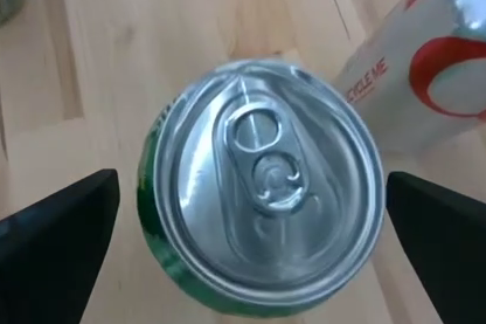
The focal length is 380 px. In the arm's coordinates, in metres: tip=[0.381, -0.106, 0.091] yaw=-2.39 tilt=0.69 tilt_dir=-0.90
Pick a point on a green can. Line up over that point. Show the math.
Green can: pixel (263, 188)
Spot straight below the gripper: (254, 186)
Error right in the picture ≈ -0.002 m
Error up in the picture ≈ -0.005 m
Picture right, in the arm's axes = (cos(yaw), sin(yaw)) = (cos(-2.39), sin(-2.39)) = (-0.731, -0.683)
Picture up, in the arm's axes = (-sin(yaw), cos(yaw)) = (0.683, -0.731)
Move = error right · picture right + error up · picture up = -0.002 · (-0.731, -0.683) + (-0.005) · (0.683, -0.731) = (-0.002, 0.005) m
Goal = tip + move = (0.381, -0.106) + (-0.002, 0.005) = (0.379, -0.101) m
Distance to move = √((-0.002)² + 0.005²) = 0.005 m
Already lined up (within 0.02 m)? 0.005 < 0.02, so yes
